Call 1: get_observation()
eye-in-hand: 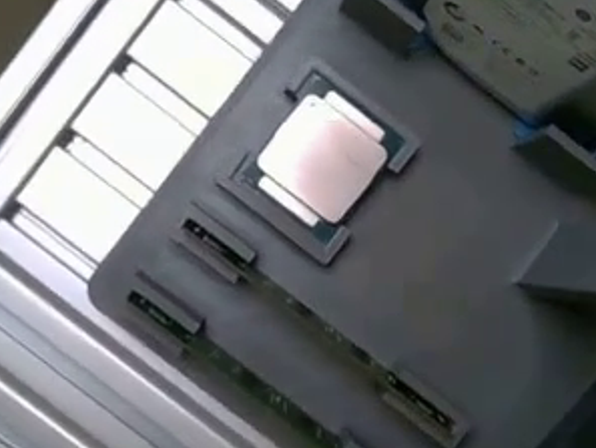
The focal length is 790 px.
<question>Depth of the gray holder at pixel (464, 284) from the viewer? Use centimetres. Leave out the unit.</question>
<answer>33.8</answer>
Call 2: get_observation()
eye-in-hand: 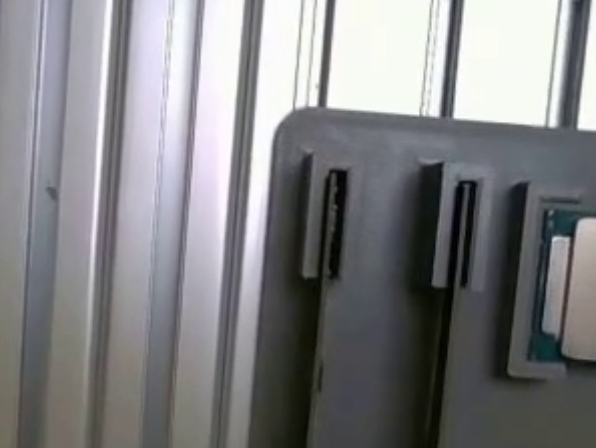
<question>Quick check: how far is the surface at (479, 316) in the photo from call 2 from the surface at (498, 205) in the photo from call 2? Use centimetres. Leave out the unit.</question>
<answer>3.4</answer>
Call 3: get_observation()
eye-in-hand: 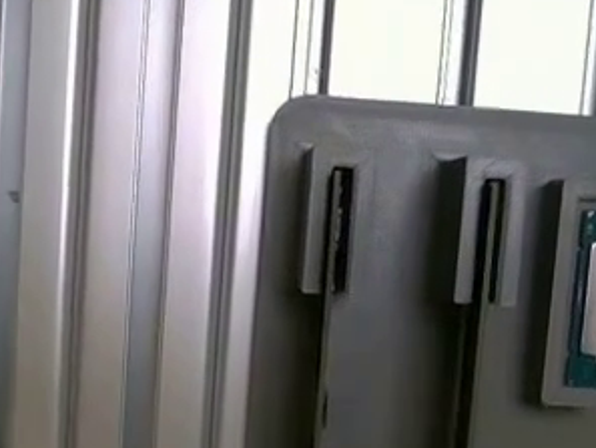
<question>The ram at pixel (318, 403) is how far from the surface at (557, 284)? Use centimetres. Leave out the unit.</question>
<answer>6.8</answer>
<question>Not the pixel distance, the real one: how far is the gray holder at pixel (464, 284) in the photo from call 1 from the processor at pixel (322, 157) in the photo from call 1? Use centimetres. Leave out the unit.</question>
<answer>8.1</answer>
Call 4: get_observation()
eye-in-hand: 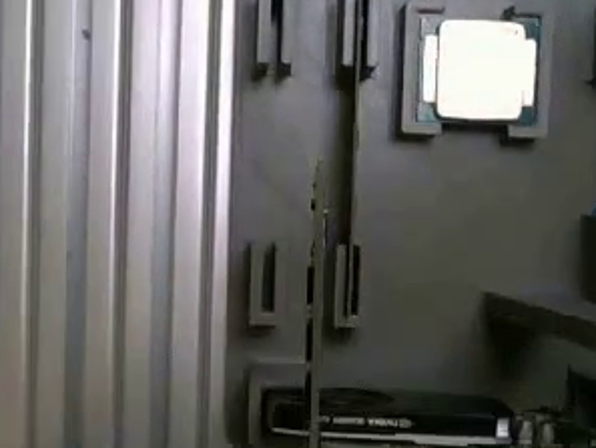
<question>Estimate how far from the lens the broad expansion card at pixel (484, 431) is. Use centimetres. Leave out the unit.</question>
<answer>29.1</answer>
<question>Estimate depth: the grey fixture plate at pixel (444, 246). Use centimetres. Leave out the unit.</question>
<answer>36.4</answer>
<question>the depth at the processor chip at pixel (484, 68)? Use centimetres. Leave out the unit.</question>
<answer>35.4</answer>
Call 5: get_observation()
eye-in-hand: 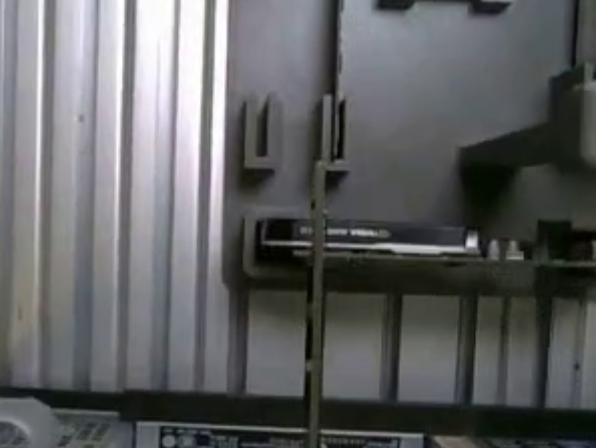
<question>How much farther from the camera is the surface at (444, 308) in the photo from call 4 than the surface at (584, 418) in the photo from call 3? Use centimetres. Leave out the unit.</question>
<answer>14.9</answer>
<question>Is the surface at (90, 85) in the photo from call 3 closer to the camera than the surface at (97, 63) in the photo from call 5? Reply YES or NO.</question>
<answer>YES</answer>
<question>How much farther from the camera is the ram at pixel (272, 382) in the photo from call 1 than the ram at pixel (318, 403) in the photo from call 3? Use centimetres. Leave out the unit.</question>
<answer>12.8</answer>
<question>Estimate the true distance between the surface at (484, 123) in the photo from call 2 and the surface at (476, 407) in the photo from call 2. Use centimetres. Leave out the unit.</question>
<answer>8.7</answer>
